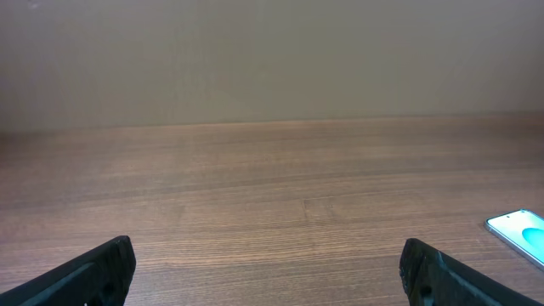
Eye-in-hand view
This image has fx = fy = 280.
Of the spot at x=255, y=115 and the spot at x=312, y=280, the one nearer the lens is the spot at x=312, y=280.
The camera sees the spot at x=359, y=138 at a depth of 550 millimetres.
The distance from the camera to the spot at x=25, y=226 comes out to 347 millimetres.
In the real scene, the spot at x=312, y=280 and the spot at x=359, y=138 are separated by 343 millimetres, point to point.
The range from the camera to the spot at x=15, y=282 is 278 millimetres.
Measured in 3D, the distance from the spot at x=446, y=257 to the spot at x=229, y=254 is 263 millimetres.
